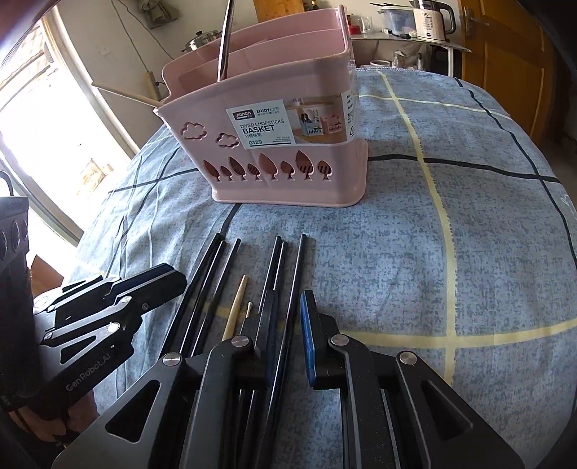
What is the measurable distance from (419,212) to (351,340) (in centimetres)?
11.1

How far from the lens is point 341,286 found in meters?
0.130

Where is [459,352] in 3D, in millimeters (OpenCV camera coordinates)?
(97, 62, 84)

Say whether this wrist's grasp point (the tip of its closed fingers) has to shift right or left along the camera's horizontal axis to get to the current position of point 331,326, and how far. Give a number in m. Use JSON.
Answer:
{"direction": "right", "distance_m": 0.019}

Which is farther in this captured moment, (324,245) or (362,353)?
(324,245)

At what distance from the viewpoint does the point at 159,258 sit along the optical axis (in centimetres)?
19.0

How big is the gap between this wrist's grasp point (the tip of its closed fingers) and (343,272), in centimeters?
3.9

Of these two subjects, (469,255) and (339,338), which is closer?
(339,338)

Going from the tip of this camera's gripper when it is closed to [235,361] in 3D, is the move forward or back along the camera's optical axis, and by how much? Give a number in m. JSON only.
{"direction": "back", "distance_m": 0.060}

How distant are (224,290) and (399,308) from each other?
115 mm

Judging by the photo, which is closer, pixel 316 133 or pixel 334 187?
pixel 316 133

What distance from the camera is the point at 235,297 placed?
0.472 ft

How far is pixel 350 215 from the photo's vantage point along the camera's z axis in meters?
0.156

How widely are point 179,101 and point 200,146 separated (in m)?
0.045

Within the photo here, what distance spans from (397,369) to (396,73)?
46.6 cm

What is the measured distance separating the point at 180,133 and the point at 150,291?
120 millimetres

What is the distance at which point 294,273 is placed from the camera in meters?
0.143

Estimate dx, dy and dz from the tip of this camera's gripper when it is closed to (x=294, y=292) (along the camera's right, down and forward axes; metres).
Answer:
(0.004, -0.006, 0.007)

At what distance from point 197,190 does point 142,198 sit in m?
0.113

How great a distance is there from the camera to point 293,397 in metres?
0.102

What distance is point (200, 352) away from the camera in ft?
0.426

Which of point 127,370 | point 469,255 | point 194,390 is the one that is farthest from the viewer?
point 127,370

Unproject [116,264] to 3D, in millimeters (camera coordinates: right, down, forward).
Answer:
(-203, 27, 207)

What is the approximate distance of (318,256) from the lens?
0.146 meters

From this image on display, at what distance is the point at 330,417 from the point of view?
90 millimetres

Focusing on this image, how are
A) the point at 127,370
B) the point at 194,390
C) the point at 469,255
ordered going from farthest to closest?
the point at 127,370
the point at 469,255
the point at 194,390

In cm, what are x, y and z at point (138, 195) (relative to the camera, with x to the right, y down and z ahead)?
(-22.6, -7.2, 27.9)
